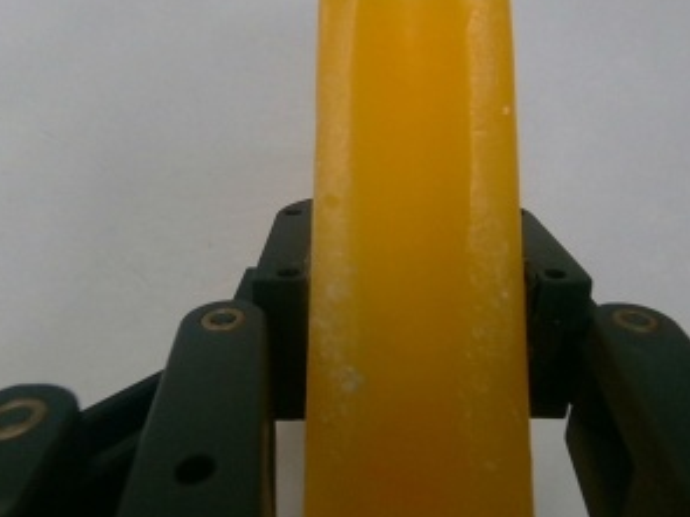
which one is more distant the spot at pixel (188, 134) or the orange block at pixel (415, 253)
=> The spot at pixel (188, 134).
Is the spot at pixel (564, 375) nearer the camera than the spot at pixel (118, 33), or is it the reverse?
=> The spot at pixel (564, 375).
Find the real distance, not the image one, between the orange block at pixel (415, 253) and the spot at pixel (118, 33).
=> 0.125 meters.
